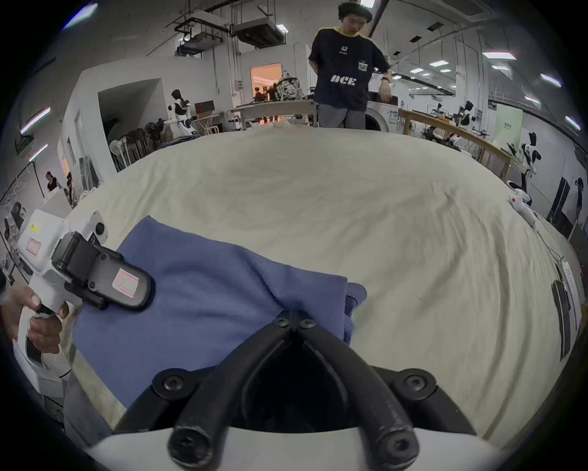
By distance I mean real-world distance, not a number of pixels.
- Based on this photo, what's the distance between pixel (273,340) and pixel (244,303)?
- 2.7 in
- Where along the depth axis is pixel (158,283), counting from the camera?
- 7.1 in
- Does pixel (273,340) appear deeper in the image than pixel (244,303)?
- no
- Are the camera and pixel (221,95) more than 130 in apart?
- yes
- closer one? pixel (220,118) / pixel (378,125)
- pixel (378,125)
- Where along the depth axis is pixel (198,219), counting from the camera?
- 8.4 in
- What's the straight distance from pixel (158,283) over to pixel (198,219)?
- 4.1 in
